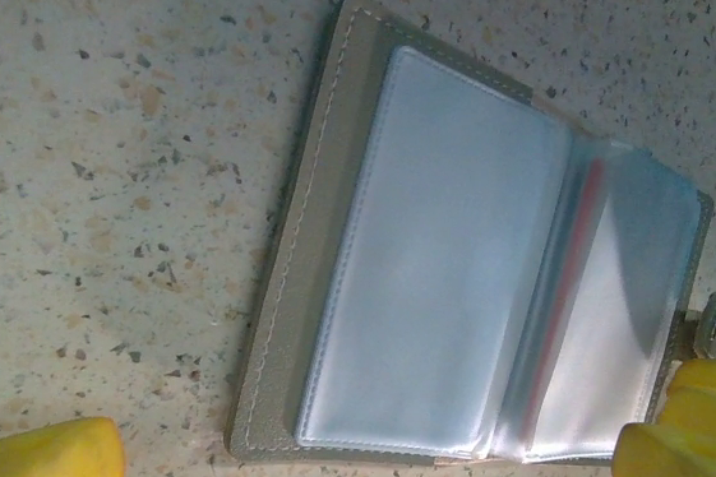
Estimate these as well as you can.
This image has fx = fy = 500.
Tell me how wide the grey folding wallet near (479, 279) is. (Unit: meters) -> 0.106 m
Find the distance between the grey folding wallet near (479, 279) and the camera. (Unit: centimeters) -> 13.0 cm
